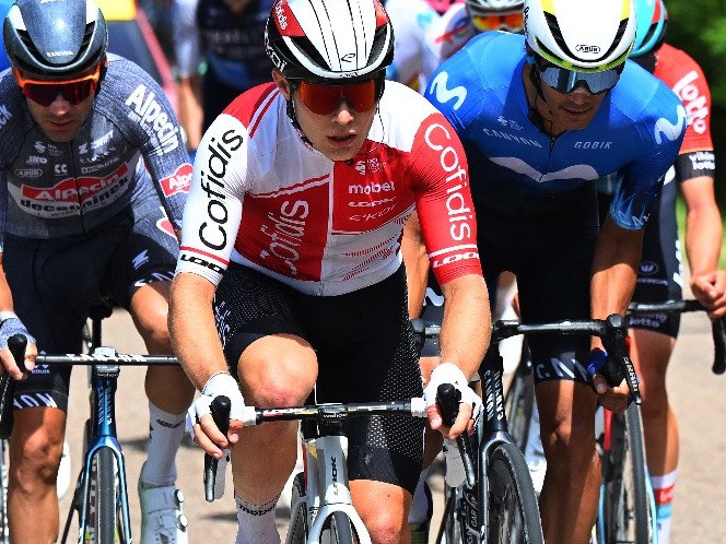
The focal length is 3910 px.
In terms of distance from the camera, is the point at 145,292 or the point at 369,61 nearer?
the point at 369,61

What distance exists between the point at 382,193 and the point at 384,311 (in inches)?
28.8

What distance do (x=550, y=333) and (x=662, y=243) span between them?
69.1 inches

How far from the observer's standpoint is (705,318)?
30597 millimetres

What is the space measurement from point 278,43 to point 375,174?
1.93 feet

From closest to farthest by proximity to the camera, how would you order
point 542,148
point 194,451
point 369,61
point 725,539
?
point 369,61 < point 542,148 < point 725,539 < point 194,451

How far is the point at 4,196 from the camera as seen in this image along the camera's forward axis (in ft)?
38.1

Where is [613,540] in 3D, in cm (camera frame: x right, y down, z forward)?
(79, 85, 1239)

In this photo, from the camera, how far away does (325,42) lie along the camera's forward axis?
9236 millimetres

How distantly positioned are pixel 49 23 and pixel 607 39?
1587mm

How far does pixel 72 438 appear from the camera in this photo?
20.4 m

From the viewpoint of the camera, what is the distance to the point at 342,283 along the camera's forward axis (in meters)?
10.4

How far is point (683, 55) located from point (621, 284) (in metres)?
2.44

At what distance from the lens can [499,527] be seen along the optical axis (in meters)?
10.7

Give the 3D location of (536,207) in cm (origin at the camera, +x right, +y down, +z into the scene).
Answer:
(53, -20, 1187)

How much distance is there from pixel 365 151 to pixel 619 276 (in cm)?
188

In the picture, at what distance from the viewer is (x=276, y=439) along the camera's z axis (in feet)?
33.4

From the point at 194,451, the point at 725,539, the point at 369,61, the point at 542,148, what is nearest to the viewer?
the point at 369,61

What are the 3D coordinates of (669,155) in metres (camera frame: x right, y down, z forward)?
(0.88, -0.33, 11.25)

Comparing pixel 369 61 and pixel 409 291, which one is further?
pixel 409 291

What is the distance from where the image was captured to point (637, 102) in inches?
441

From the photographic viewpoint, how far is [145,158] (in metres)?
11.8

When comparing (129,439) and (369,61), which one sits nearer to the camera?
(369,61)
